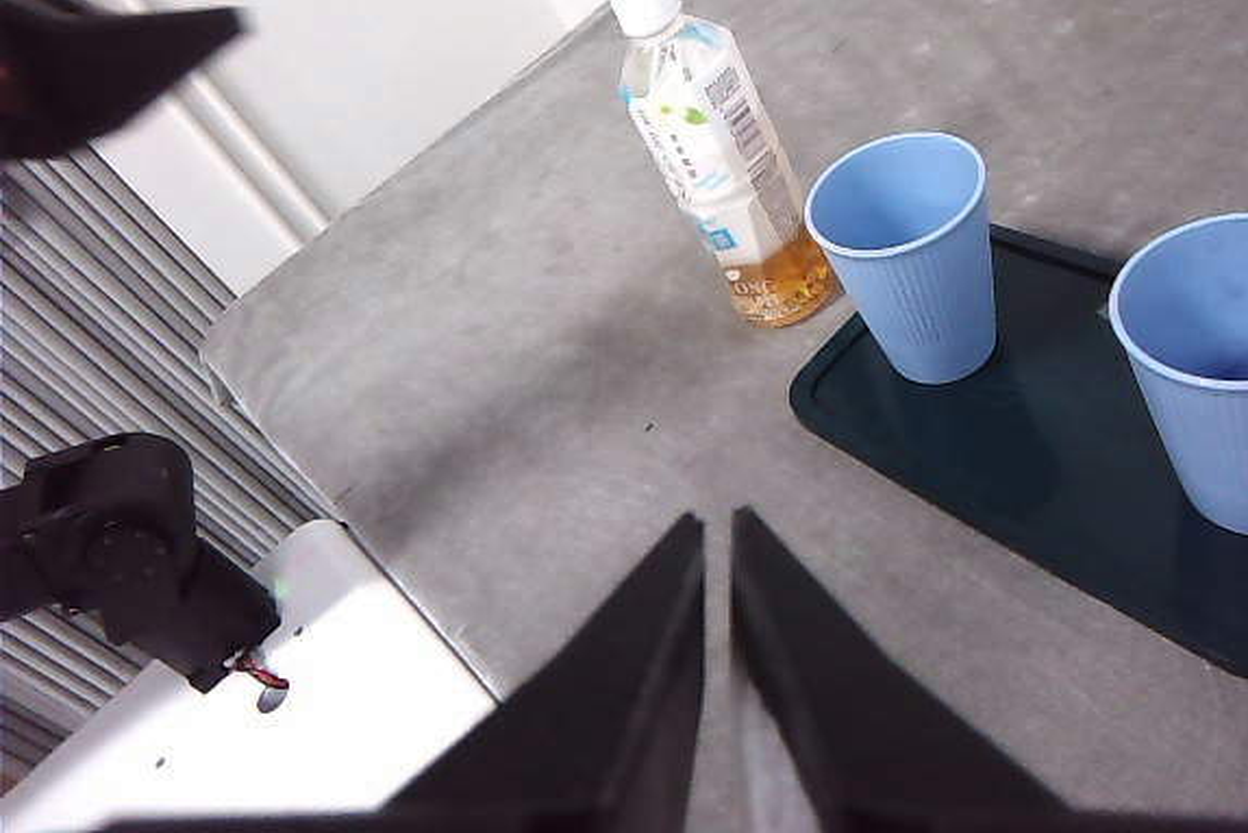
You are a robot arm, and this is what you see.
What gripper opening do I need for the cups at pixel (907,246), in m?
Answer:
0.075 m
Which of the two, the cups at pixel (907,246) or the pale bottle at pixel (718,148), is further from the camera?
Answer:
The pale bottle
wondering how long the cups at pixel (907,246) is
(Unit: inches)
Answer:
4.8 in
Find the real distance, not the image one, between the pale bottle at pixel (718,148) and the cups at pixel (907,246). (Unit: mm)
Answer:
122 mm
